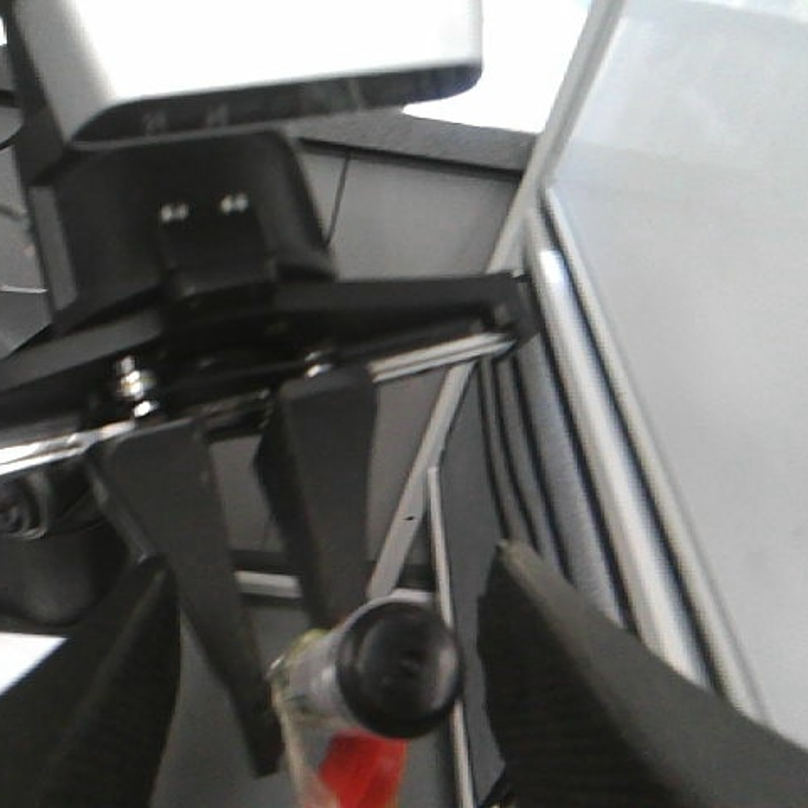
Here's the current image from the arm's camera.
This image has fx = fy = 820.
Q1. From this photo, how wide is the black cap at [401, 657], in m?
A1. 0.014 m.

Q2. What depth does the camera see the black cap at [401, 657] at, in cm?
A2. 8.9 cm.

